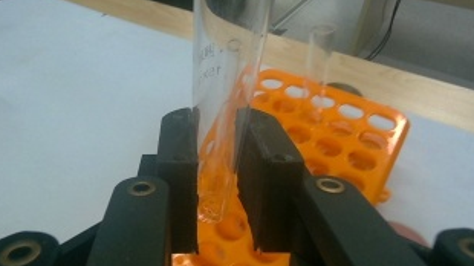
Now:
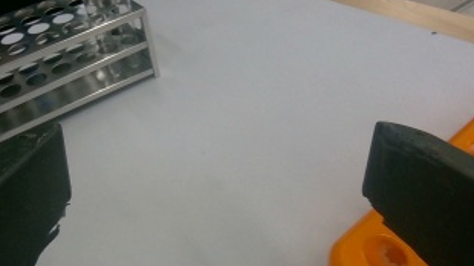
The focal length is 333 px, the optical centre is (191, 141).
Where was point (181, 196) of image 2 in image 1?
out of view
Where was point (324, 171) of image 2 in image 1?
[103, 195]
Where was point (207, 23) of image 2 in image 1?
[22, 60]
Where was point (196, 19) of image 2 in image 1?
[12, 56]
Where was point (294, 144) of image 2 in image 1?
[82, 174]
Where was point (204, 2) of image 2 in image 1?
[22, 37]
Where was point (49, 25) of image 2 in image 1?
out of view
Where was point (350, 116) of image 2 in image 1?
[135, 139]
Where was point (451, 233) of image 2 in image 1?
on the gripper
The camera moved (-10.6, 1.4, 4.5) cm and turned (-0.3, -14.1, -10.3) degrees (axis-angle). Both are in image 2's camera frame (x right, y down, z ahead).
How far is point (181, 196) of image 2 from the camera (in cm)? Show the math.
Match in image 1: out of view, so can't triangulate
Depth ≈ 23.6 cm
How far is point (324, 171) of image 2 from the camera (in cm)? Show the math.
Match in image 1: (103, 195)
Lens distortion: small
Corrected for the turn = (103, 195) rotated by (0.3, 14.1, 10.3) degrees = (179, 183)
Disparity in x = 179 - 324 = -145 px
Pixels from centre = 179 - 191 = -12 px
Depth = (focal length · move right - pixels from centre · move ahead) / disparity = (333 · (-10.6) - (-12) · 4.5) / (-145) = (-3529.8 - (-54)) / (-145) = -3475.8 / (-145) = 24.0 cm
